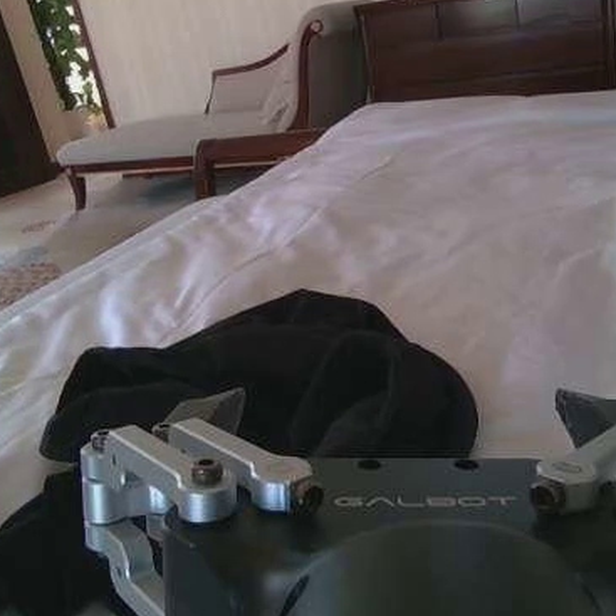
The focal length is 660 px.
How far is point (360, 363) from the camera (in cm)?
37.2
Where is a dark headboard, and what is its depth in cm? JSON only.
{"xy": [532, 32], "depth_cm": 281.6}
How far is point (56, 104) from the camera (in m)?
5.081
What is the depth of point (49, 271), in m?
2.900
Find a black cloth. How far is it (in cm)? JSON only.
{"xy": [334, 380], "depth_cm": 37.5}
